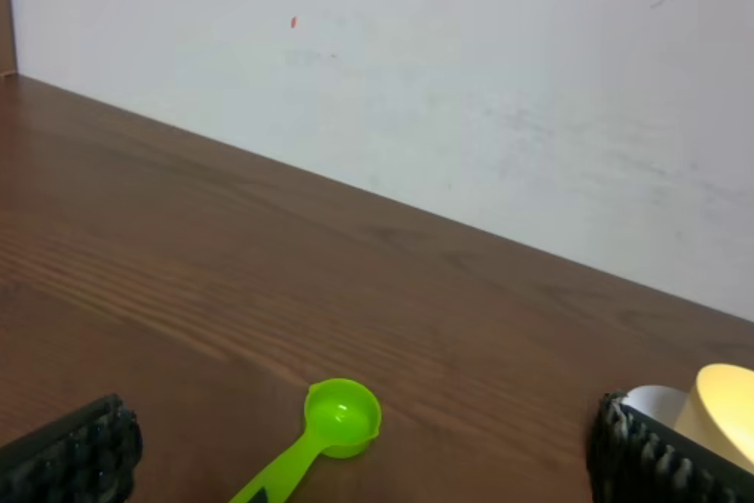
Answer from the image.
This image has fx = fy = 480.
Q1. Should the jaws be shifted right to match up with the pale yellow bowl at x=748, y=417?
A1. Yes

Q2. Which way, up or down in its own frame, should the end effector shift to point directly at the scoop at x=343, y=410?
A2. Down

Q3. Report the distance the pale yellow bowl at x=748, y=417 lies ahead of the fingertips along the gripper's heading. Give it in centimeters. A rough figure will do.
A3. About 18 centimeters

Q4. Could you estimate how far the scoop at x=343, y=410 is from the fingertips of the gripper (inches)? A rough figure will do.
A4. About 9 inches

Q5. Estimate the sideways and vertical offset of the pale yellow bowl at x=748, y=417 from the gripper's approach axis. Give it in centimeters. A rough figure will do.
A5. Right by 26 centimeters, then down by 17 centimeters

